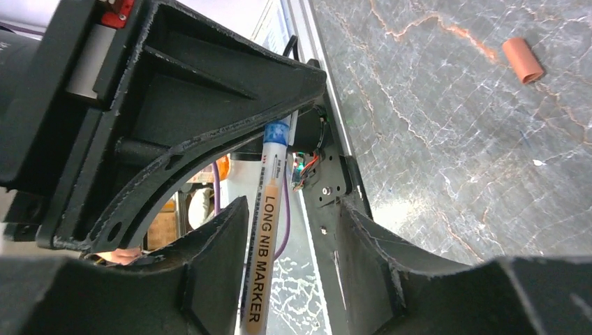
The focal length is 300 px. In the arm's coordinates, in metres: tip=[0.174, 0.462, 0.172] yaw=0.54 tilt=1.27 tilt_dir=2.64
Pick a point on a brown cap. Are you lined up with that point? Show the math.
Brown cap: at (527, 68)
Where the gripper would land if lowered vertically: (291, 202)
Offset right in the picture ~ 0.048 m
Offset up in the picture ~ 0.084 m
Picture right, in the arm's axes = (cos(yaw), sin(yaw)) = (cos(0.54), sin(0.54)) = (0.858, 0.514)
Picture up, in the arm's axes = (-sin(yaw), cos(yaw)) = (-0.514, 0.858)
Move = offset right * picture right + offset up * picture up = 0.048 * (0.858, 0.514) + 0.084 * (-0.514, 0.858) = (-0.002, 0.097) m
New position = tip + move = (0.174, 0.462) + (-0.002, 0.097) = (0.172, 0.559) m
Distance to move = sqrt((-0.002)**2 + 0.097**2) = 0.097 m
Lined up (within 0.02 m)? 0.097 >= 0.02, so no
